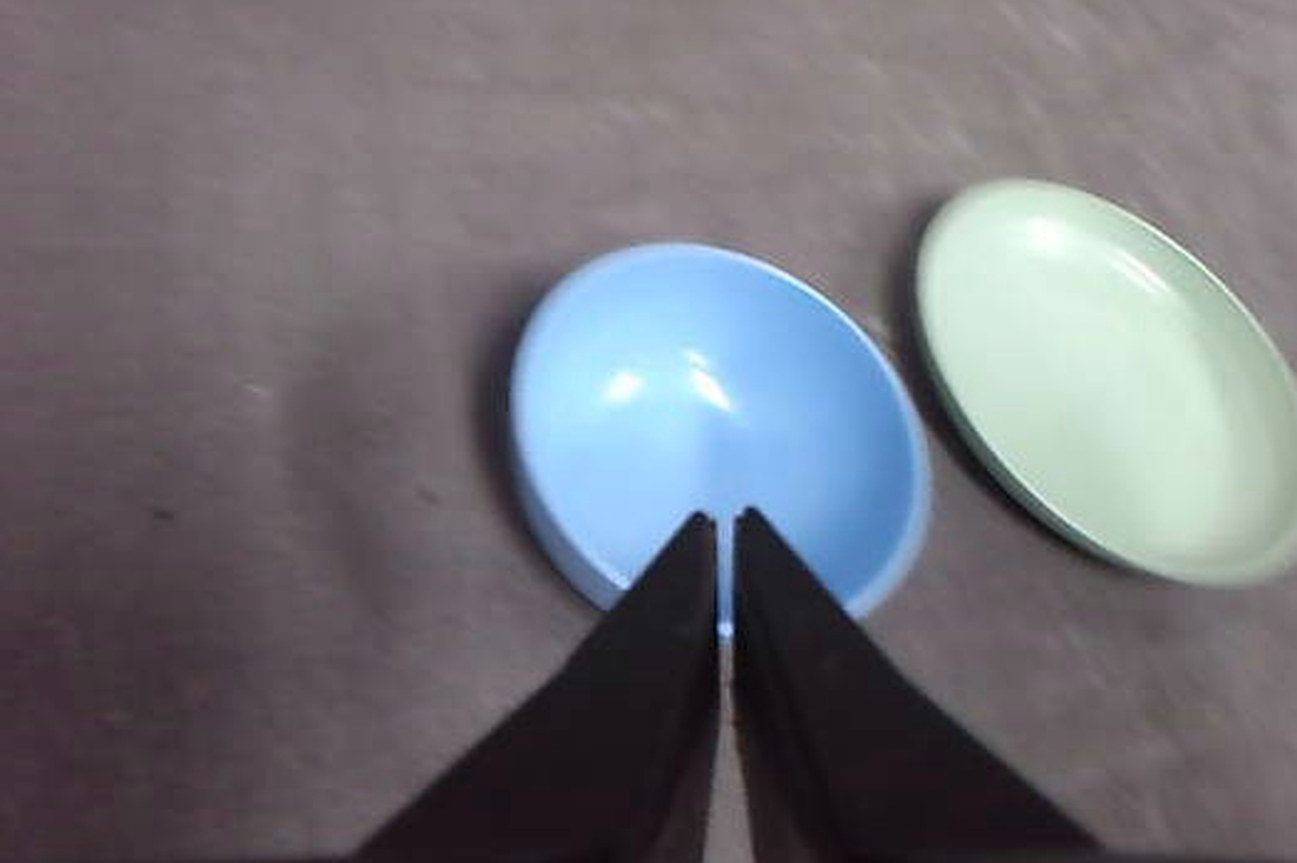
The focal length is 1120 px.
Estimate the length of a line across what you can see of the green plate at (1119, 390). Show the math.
True span ≈ 19.9 cm
Edge pixels: (941, 212), (1291, 562)
Span in pixels = sqrt((1291 - 941)^2 + (562 - 212)^2) = 495 px
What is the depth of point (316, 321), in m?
0.373
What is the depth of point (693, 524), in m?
0.116
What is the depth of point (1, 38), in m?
0.390
